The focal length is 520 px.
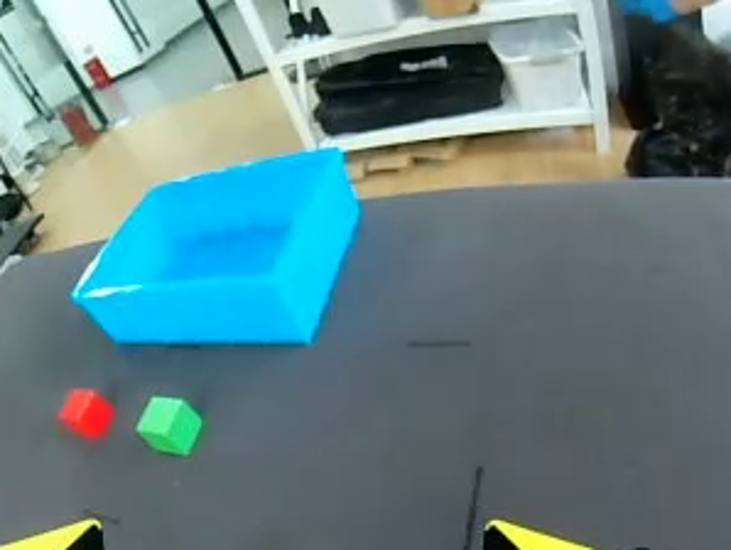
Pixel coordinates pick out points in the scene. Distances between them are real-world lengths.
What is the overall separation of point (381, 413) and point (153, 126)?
3.695 m

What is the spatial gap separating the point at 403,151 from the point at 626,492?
5.968ft

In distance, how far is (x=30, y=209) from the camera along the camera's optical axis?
315.2 cm

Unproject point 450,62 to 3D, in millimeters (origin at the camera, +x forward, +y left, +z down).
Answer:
(1825, -327, -802)

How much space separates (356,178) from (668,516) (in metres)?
1.863

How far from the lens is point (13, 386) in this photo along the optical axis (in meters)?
0.474

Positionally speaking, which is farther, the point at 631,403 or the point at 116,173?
the point at 116,173

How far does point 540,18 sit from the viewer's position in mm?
1702

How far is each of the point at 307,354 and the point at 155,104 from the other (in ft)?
13.342

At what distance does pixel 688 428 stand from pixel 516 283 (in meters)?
0.163

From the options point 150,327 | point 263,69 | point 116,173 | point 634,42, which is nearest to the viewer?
point 150,327

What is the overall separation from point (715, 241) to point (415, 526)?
1.002 ft

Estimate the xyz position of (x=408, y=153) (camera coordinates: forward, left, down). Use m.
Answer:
(1.938, -0.166, -0.463)

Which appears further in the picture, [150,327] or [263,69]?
[263,69]

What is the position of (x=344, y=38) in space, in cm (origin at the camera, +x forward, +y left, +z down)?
(161.7, 5.2, -79.9)

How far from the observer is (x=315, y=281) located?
391 mm

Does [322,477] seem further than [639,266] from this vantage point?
No

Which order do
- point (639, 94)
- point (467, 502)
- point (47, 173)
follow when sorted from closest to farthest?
point (467, 502), point (639, 94), point (47, 173)

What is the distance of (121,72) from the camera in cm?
370.4

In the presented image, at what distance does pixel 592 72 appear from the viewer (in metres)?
1.543

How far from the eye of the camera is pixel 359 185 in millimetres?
1966

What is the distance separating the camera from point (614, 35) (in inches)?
62.73

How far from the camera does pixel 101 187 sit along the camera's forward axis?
114.30 inches
